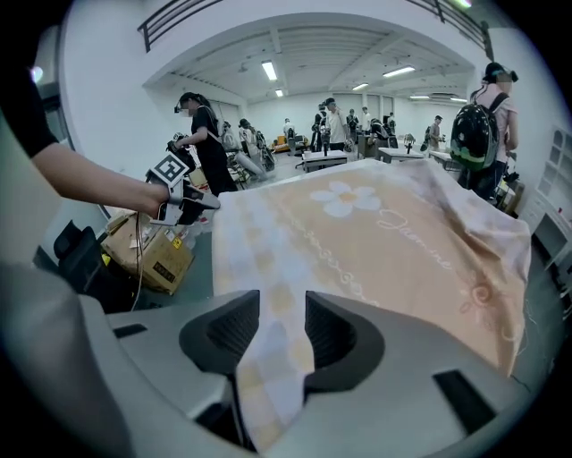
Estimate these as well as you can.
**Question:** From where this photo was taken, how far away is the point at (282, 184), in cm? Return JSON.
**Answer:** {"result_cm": 41.1}

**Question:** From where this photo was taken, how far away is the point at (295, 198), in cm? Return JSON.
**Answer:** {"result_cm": 33.9}

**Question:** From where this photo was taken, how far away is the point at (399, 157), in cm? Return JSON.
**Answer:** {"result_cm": 152.1}

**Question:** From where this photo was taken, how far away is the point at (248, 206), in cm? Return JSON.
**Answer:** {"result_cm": 35.3}

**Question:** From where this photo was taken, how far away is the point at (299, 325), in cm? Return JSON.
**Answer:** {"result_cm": 13.9}

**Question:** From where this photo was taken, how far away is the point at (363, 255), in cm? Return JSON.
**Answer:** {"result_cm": 15.4}

